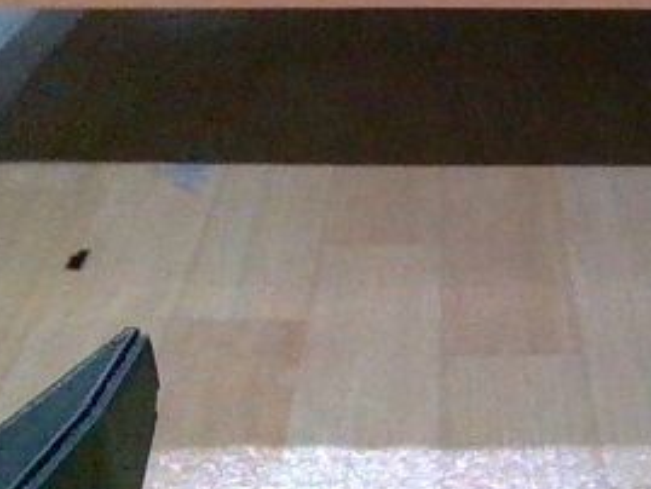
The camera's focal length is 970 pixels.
(1) Tell me the distance between the camera and the spot at 294,194. Use m. Answer in a sentence.
Solution: In camera coordinates, the spot at 294,194 has a depth of 1.064 m.
(2) Are the camera and the spot at 216,311 less than 1.7 m apart? (Y/N)
Solution: Y.
(3) depth from camera for the spot at 284,354
Use m. Answer in a sentence.
Solution: Looking through the camera, the spot at 284,354 is about 0.882 m away.
(4) Find the distance between the spot at 456,289 and the camera. Use m. Answer in a sentence.
Solution: The spot at 456,289 lies at roughly 0.920 m from the camera.
(5) What's the camera depth reading for the spot at 424,233 in m? Answer in a sentence.
Solution: From the viewpoint of this photo, the spot at 424,233 is 0.994 m away.
